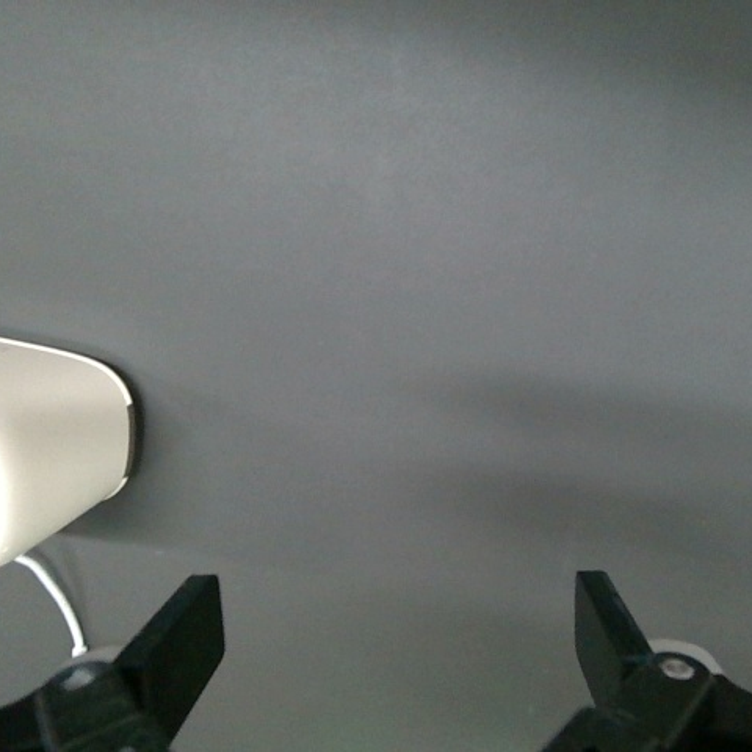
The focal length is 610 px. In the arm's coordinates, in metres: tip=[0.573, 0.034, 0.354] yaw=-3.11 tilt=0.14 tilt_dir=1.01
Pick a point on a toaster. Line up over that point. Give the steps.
Toaster: at (18, 451)
Going straight down, the gripper lands at: (458, 370)
Gap right in the image ≈ -0.288 m
Gap up in the image ≈ -0.027 m
Image right, in the arm's axes = (cos(yaw), sin(yaw)) = (cos(-3.11), sin(-3.11)) = (-1.000, -0.032)
Image up, in the arm's axes = (-sin(yaw), cos(yaw)) = (0.032, -1.000)
Move = gap right · image right + gap up · image up = -0.288 · (-1.000, -0.032) + (-0.027) · (0.032, -1.000) = (0.287, 0.036) m
Target = tip + move = (0.573, 0.034) + (0.287, 0.036) = (0.860, 0.070) m
Distance to move = √(0.287² + 0.036²) = 0.289 m
Lined up to begin with (within 0.02 m)? 0.289 ≥ 0.02, so no
